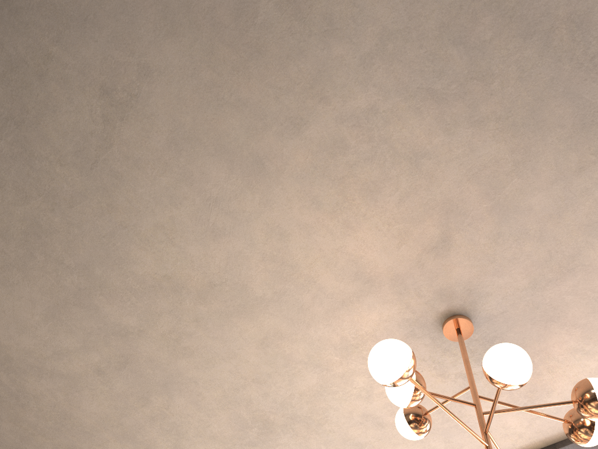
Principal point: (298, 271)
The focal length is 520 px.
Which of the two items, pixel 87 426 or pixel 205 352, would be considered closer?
pixel 205 352

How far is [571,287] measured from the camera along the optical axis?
2782mm

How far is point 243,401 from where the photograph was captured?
3.49 m

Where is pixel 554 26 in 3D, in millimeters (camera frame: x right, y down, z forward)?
(1069, -1025, 2158)

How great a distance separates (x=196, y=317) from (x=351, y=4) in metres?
1.91

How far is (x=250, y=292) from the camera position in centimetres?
302

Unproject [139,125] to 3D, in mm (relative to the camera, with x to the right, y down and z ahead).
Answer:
(-794, -727, 2573)

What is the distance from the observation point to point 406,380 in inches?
78.9

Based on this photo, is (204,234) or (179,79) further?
(204,234)

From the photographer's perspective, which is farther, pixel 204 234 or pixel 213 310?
pixel 213 310

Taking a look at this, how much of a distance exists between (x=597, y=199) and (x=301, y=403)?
2107 mm

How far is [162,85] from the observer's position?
2.46 meters

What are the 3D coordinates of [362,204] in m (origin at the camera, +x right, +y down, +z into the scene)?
(0.33, -0.35, 2.66)

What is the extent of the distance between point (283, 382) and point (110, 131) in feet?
6.00

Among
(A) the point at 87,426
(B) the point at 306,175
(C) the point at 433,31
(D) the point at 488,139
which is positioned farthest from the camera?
(A) the point at 87,426

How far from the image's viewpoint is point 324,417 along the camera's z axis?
349 cm

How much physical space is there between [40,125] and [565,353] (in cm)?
314

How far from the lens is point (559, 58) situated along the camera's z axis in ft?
7.28

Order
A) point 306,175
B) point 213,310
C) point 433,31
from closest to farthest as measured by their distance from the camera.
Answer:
point 433,31, point 306,175, point 213,310

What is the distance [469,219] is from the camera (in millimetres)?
2643

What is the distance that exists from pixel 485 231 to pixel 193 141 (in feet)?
5.13

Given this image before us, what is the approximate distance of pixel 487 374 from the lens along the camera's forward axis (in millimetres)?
2081

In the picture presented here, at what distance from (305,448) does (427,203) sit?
2.01 meters
